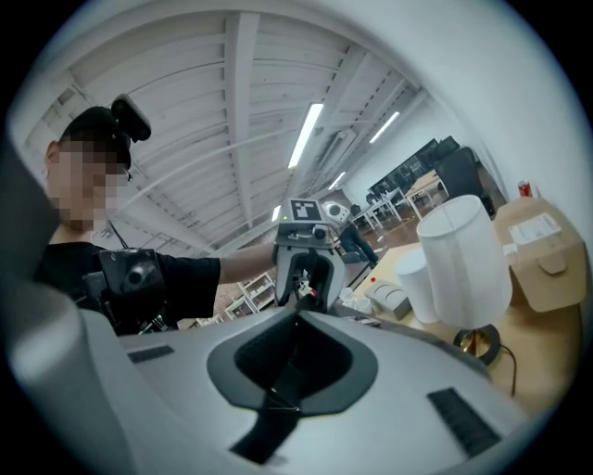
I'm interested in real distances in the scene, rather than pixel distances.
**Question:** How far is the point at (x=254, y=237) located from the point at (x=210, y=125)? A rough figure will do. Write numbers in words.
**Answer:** three hundred forty-six centimetres

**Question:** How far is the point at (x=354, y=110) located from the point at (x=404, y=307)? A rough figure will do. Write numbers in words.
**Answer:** four hundred eleven centimetres

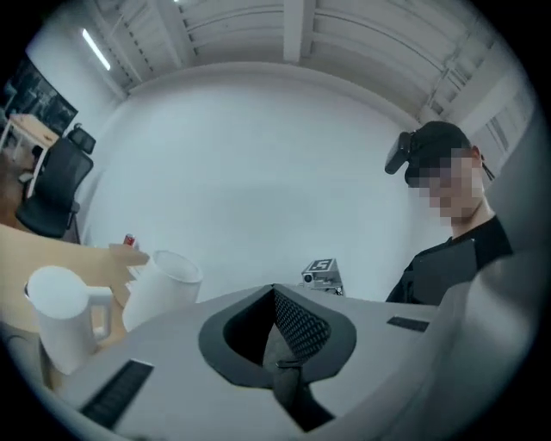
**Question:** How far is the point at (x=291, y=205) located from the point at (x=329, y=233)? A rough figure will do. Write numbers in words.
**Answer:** twenty centimetres

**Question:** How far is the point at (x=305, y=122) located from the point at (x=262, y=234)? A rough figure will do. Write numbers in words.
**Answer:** seventy-one centimetres

